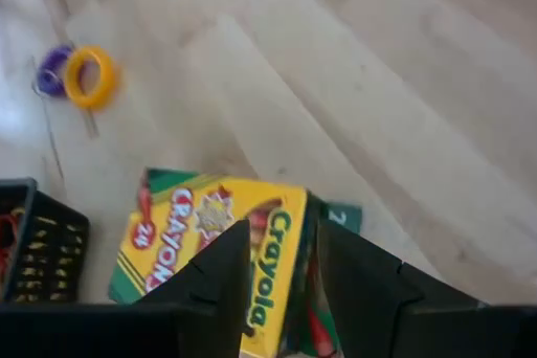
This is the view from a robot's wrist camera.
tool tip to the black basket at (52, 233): 15.6cm
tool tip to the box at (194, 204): 7.6cm
